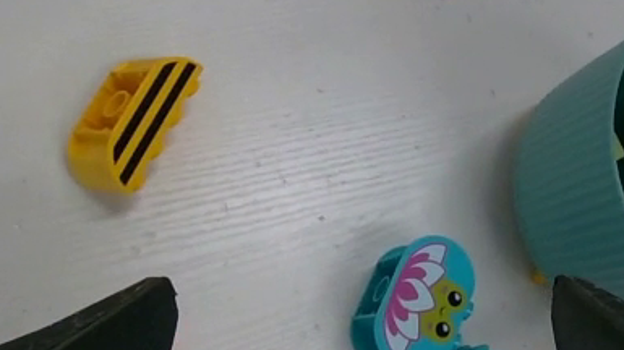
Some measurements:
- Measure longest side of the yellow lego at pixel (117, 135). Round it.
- around 6 cm
